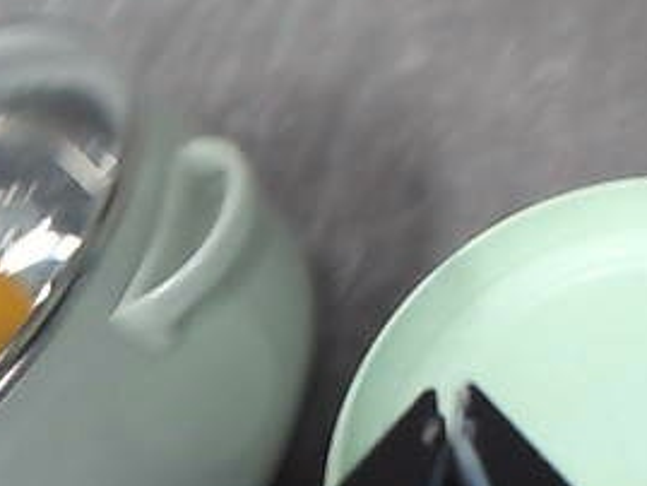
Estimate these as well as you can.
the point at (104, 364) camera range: 13.6 in
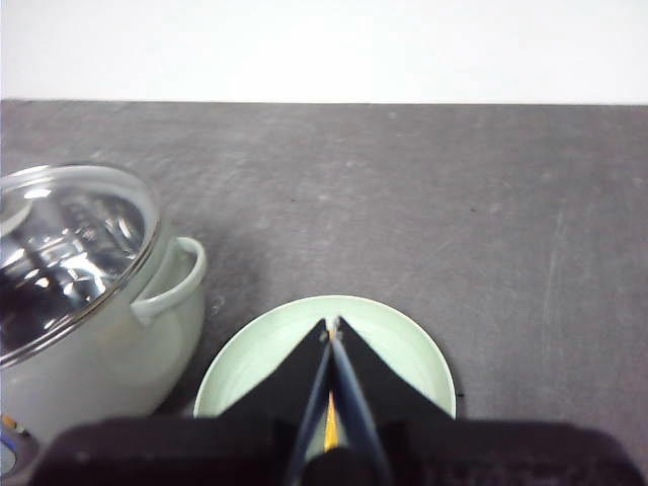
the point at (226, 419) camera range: 2.3 in
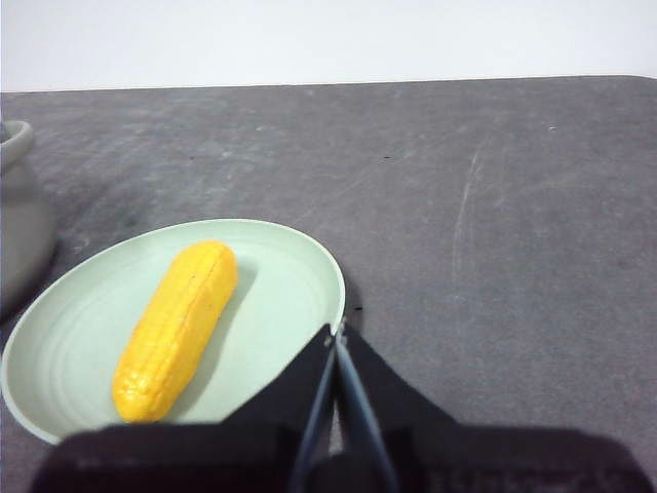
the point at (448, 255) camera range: 13.8 in
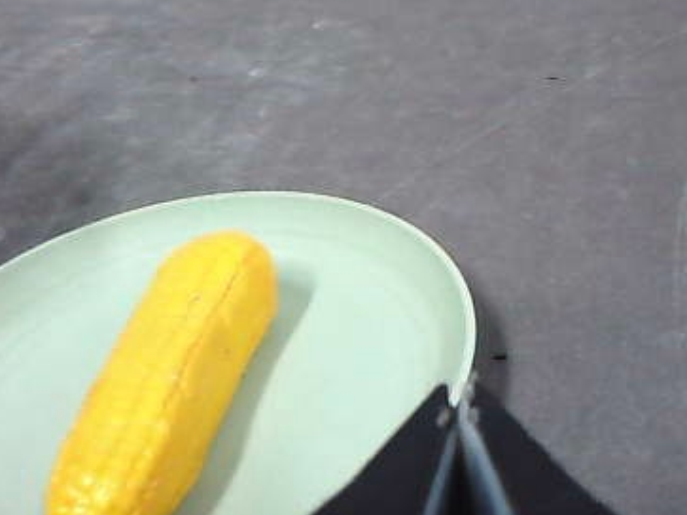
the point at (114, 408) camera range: 10.1 in
